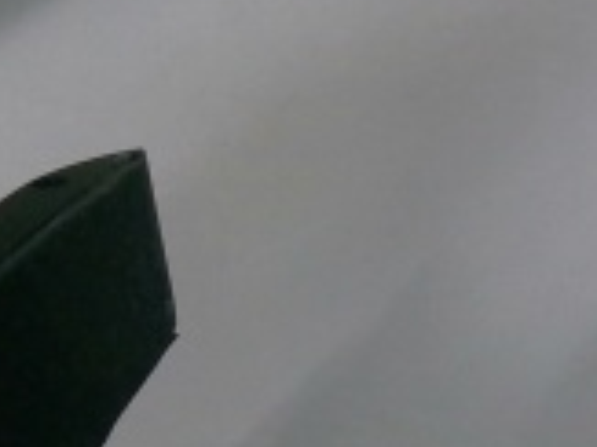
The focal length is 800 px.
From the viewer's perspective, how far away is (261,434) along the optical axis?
0.424ft

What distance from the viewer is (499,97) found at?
145mm

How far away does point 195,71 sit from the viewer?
0.166 metres

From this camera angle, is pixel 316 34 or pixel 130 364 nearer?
pixel 130 364

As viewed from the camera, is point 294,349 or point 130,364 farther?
point 294,349

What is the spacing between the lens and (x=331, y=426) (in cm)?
12.7

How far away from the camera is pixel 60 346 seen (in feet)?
0.263

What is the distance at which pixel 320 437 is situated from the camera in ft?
0.415

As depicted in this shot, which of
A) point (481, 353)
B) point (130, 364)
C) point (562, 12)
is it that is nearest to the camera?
point (130, 364)

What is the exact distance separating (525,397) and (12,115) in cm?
11.5

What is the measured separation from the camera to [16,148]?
0.169 m

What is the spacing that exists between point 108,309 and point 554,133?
0.284ft

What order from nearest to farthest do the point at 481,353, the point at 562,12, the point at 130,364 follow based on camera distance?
the point at 130,364 → the point at 481,353 → the point at 562,12

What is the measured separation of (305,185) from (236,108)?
0.077 ft

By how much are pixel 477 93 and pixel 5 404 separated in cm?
10.1

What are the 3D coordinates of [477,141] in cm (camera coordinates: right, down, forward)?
(3.3, -1.5, 14.2)

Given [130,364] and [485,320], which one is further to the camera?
[485,320]

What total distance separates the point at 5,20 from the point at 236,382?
10.0 centimetres

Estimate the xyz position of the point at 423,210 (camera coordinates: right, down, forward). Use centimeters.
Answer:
(2.2, -0.2, 13.9)

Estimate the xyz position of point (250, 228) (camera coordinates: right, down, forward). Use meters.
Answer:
(-0.007, 0.001, 0.147)

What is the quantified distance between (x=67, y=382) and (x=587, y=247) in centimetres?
8.4

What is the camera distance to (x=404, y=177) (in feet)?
0.470

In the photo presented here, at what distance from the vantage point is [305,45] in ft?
0.533
